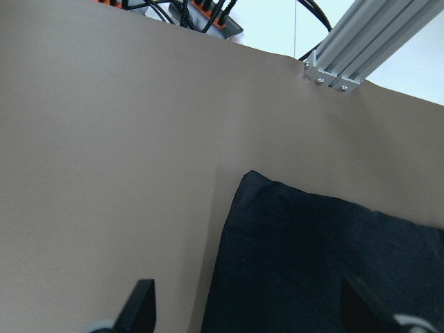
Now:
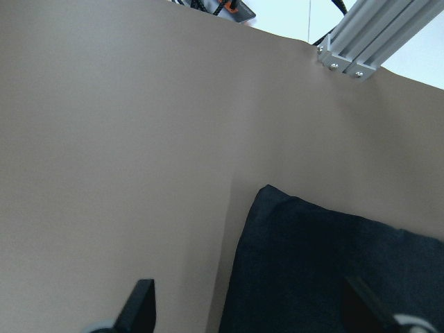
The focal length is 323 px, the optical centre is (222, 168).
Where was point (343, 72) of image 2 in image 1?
[329, 86]
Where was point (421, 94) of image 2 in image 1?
[403, 105]
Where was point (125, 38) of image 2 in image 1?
[117, 57]
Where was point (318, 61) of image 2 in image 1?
[304, 76]
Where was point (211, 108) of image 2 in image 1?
[203, 124]
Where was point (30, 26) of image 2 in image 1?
[23, 47]
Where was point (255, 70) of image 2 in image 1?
[245, 86]
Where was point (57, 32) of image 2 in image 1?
[50, 53]
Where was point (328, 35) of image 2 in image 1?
[314, 50]
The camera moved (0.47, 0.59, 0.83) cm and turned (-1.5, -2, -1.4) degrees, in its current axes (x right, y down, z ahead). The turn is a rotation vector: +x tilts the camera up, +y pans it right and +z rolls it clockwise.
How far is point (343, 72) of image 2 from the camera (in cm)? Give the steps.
In image 1: (329, 86)
Lens distortion: small
With the camera's turn undone = (329, 86) rotated by (1.5, 2, 1.4) degrees = (345, 79)
Shift in y = 79 − 72 = 7 px, too small to triangulate
Depth by eye ≈ 39.6 cm
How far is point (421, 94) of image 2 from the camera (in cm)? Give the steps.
In image 1: (403, 105)
Lens distortion: small
With the camera's turn undone = (403, 105) rotated by (1.5, 2, 1.4) degrees = (421, 99)
Shift in y = 99 − 94 = 5 px, too small to triangulate
Depth by eye ≈ 41.7 cm
